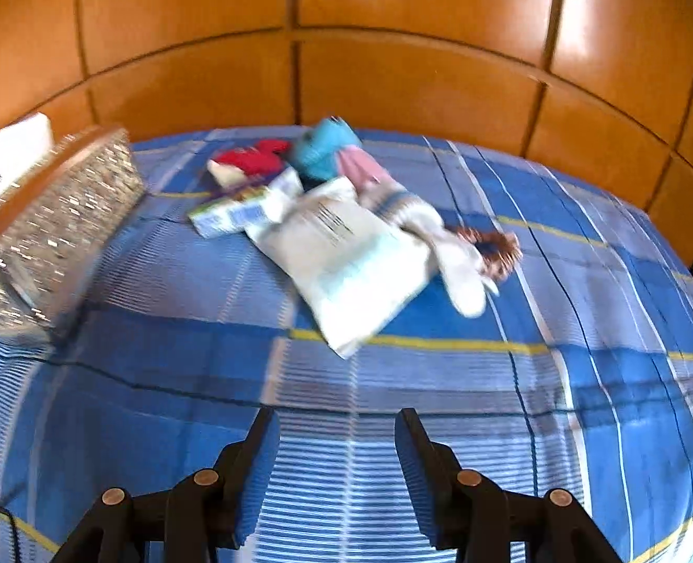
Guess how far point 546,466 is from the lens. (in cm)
12.1

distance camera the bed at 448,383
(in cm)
15.8

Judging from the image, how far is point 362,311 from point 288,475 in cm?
9.3

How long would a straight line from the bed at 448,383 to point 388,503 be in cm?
7.1

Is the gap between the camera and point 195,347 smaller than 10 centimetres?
No.

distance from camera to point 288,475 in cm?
11.8

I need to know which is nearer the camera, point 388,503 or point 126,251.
point 388,503

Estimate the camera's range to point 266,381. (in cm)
15.2

